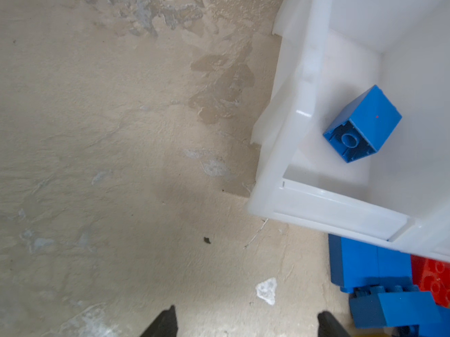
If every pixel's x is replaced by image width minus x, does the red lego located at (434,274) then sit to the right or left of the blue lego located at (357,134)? left
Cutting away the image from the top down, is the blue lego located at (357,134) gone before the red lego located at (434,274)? yes
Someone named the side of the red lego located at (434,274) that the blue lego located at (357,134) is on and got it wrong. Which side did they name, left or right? right
